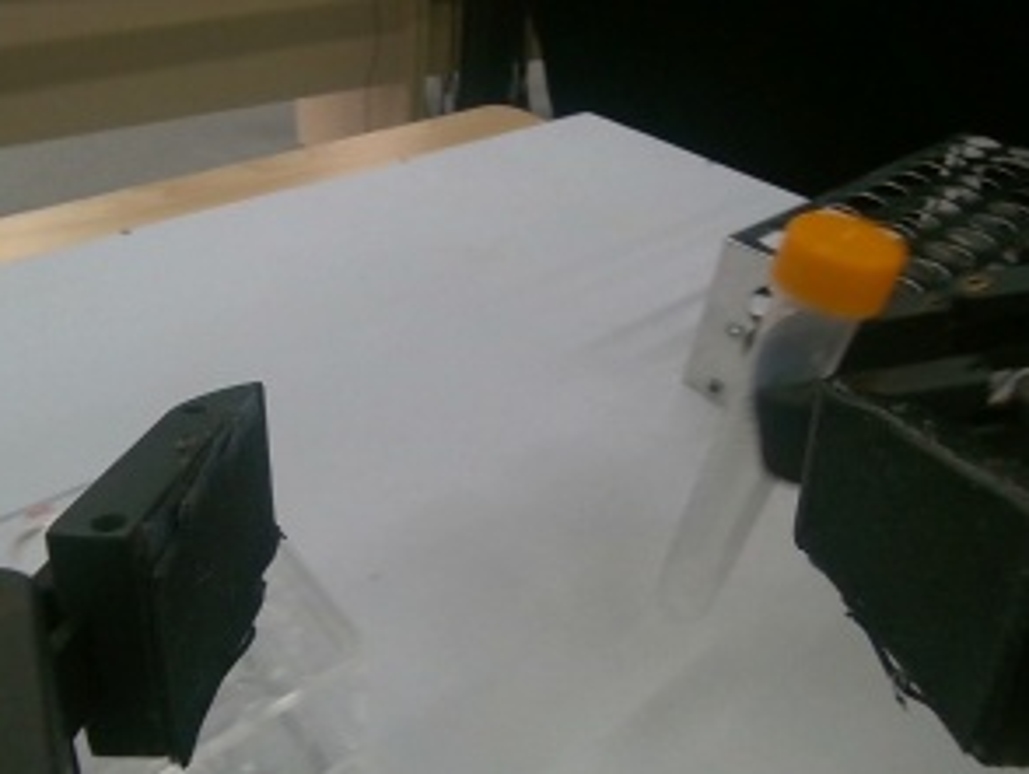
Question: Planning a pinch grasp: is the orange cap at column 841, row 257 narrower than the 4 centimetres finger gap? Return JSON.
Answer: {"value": true}

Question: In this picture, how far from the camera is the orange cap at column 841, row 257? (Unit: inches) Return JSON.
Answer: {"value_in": 5.1}

